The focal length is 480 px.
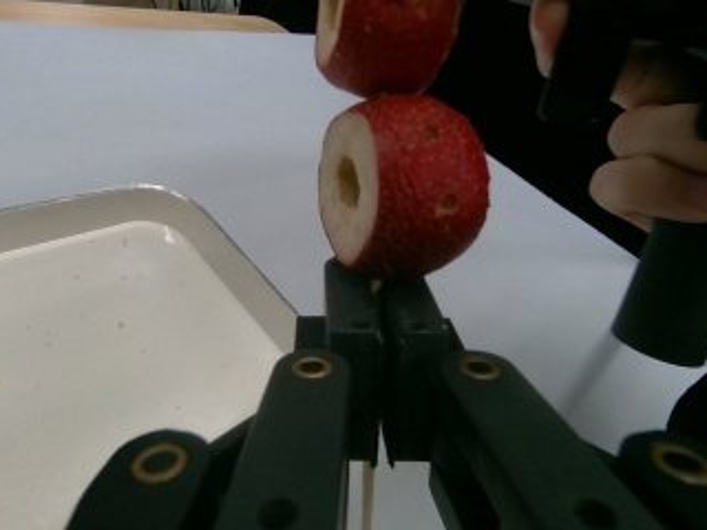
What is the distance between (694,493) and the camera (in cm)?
5.4

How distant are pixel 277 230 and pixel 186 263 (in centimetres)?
6.4

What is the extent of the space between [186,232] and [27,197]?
3.09 inches

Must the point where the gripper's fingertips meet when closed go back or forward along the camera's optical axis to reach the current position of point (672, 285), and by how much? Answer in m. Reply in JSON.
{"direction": "forward", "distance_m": 0.027}

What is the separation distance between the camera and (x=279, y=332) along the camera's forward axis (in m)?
0.21

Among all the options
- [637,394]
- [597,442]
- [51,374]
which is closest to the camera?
[51,374]

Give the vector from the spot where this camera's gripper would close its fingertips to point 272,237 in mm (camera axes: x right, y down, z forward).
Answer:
(-47, -23, 158)

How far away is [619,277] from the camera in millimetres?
386

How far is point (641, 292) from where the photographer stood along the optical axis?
0.15 m

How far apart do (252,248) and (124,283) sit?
0.07 metres

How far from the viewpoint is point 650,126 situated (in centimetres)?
13.5

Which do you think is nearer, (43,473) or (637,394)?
(43,473)

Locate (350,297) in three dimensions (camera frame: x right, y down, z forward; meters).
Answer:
(-0.001, 0.006, 0.089)

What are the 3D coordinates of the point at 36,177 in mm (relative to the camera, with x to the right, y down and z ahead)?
(-164, -45, 235)

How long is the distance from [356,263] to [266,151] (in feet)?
0.86

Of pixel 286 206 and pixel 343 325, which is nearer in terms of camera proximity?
pixel 343 325

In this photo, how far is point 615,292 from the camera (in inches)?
14.41

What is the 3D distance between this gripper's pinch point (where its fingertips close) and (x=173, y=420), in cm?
10.2

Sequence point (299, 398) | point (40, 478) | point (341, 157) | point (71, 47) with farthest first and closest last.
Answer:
point (71, 47), point (40, 478), point (341, 157), point (299, 398)

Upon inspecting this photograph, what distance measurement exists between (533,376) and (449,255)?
207 mm

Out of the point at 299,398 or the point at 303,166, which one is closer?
the point at 299,398

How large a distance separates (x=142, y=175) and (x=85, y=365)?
132mm

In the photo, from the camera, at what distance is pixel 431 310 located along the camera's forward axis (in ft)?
0.28

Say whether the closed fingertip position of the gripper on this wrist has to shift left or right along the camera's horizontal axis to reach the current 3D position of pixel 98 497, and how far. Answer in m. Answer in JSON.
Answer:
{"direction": "left", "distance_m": 0.029}

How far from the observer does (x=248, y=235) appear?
0.869 feet

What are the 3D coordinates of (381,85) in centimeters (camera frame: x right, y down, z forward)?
(0.5, -3.4, 9.0)

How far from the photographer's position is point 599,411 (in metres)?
0.27
